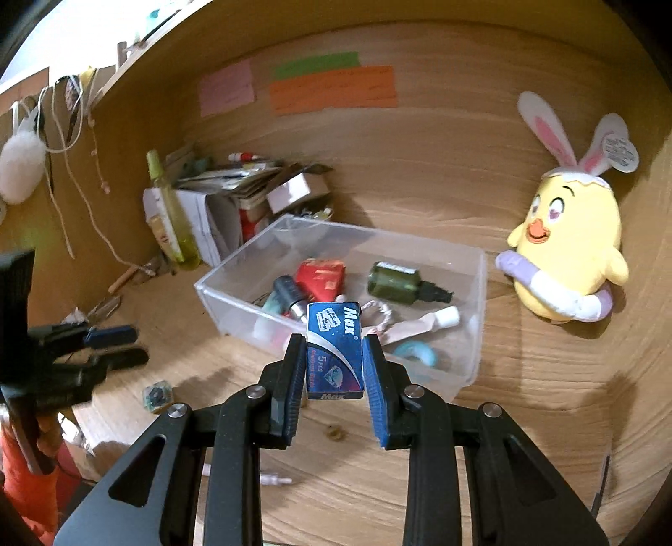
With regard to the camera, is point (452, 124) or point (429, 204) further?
point (429, 204)

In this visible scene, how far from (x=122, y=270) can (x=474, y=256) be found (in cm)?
59.4

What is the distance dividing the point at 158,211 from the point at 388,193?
38.6 centimetres

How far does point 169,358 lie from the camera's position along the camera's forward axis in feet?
0.851

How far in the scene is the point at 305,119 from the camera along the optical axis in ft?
1.155

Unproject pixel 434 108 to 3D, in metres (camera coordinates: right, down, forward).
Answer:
(0.138, -0.226, 0.271)

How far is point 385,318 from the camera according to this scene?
0.269m

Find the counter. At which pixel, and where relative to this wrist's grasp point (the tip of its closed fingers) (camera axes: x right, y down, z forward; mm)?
(525, 399), offset (181, 76, 43)

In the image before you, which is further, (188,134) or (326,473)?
(188,134)

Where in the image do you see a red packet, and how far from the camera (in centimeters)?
(321,275), 30.7 centimeters

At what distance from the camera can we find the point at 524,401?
0.171 metres

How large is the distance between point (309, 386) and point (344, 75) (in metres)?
0.383

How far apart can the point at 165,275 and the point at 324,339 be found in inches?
16.48

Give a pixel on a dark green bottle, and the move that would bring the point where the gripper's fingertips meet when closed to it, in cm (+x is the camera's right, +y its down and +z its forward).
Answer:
(395, 282), offset (6.7, -3.3, 14.2)

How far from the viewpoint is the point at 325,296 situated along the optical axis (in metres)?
0.292

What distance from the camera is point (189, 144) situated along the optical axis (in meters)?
0.451

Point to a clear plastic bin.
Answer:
(479,294)

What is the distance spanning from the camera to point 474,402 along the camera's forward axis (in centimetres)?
18.7

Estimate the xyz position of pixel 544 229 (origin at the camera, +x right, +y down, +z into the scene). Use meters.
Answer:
(0.223, -0.052, 0.200)

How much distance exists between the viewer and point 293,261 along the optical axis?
36.7 cm

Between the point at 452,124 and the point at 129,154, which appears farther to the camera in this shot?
the point at 129,154
